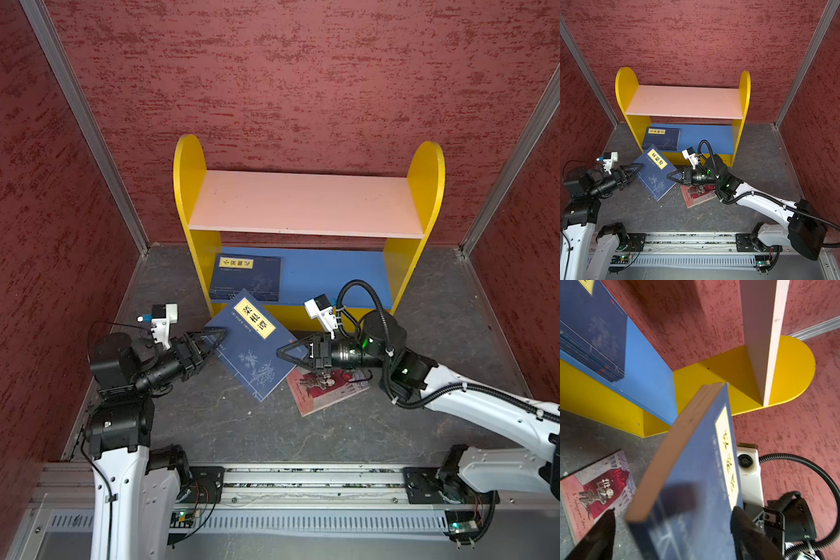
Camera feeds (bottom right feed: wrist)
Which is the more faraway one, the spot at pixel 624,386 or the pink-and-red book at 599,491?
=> The pink-and-red book at 599,491.
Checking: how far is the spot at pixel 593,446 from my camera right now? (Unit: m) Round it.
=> Roughly 0.38 m.
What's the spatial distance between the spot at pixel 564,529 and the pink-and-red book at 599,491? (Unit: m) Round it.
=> Roughly 0.09 m.
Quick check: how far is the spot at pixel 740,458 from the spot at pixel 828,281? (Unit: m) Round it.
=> Roughly 0.75 m.
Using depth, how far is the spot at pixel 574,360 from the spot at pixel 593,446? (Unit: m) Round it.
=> Roughly 0.23 m.
